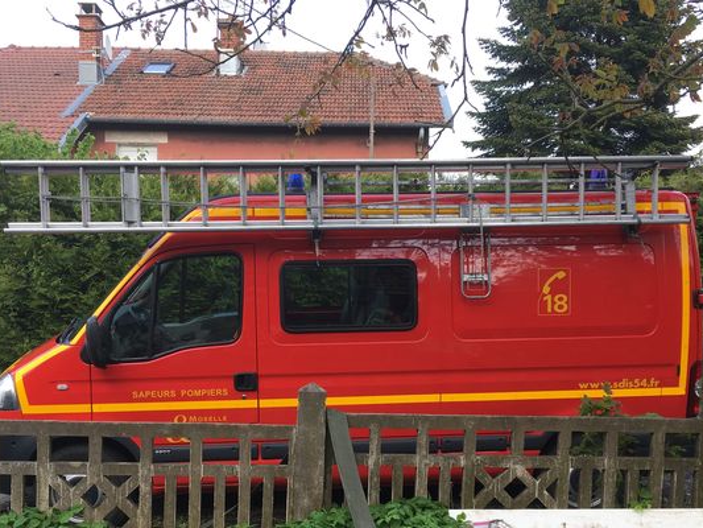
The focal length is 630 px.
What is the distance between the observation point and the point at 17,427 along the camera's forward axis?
3.46 meters

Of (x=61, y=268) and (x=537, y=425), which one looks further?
(x=61, y=268)

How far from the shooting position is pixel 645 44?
14594 mm

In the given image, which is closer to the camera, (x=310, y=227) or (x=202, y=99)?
(x=310, y=227)

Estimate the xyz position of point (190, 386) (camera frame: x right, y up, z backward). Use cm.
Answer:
(-112, -85, -438)

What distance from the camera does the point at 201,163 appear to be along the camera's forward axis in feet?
13.7

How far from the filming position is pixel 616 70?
163 inches

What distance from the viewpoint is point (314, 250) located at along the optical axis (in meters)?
4.52

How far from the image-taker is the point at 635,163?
4288 millimetres

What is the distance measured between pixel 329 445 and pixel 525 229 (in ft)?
7.20

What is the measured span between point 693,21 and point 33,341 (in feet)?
22.5

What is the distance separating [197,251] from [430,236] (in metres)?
1.69

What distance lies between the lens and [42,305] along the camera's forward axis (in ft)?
22.9

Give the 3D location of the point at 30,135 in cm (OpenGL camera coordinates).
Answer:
(-407, 163, -793)

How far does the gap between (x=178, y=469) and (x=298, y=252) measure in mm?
1708

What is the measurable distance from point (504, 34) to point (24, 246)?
14.1 m

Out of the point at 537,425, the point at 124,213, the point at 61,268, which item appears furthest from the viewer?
the point at 61,268

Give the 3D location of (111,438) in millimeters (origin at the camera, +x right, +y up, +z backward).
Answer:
(-1619, -1179, -4217)

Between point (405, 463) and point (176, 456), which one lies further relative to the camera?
point (176, 456)

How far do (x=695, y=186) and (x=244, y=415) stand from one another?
5749 millimetres

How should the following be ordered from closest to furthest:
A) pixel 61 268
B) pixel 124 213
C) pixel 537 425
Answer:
pixel 537 425 < pixel 124 213 < pixel 61 268

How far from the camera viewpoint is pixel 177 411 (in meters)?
4.37

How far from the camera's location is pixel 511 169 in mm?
4300
